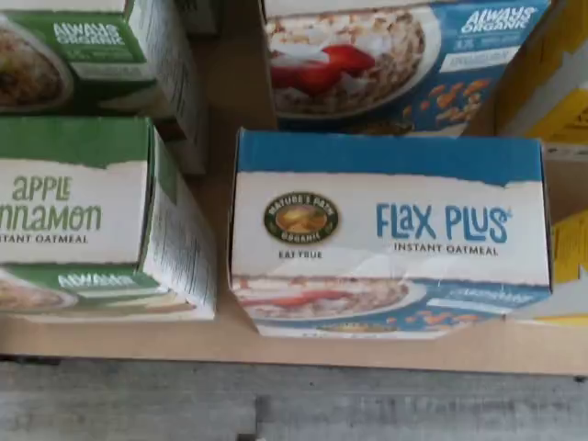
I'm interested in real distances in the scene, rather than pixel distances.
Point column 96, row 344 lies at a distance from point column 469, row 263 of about 11.7 inches.
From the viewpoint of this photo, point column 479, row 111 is 17.7 inches away.
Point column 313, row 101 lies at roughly 12.0 inches from the camera.
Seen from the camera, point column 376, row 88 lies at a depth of 11.7 inches.
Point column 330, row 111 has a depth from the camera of 12.5 inches.
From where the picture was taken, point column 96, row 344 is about 16.0 inches away.
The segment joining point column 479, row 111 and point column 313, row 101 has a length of 7.9 inches.
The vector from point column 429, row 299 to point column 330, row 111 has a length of 5.1 inches.
